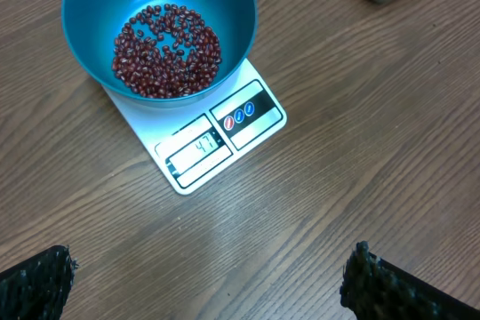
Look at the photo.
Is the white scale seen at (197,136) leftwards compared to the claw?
yes
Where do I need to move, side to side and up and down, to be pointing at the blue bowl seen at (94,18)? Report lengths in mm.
115 mm left, 74 mm up
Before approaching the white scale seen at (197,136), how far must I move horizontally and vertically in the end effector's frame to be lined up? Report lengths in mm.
17 mm left, 42 mm down
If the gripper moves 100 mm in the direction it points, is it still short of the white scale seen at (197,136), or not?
yes
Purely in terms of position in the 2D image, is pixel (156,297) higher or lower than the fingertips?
lower
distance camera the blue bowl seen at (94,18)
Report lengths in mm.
276 mm
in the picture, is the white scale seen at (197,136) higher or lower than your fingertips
higher
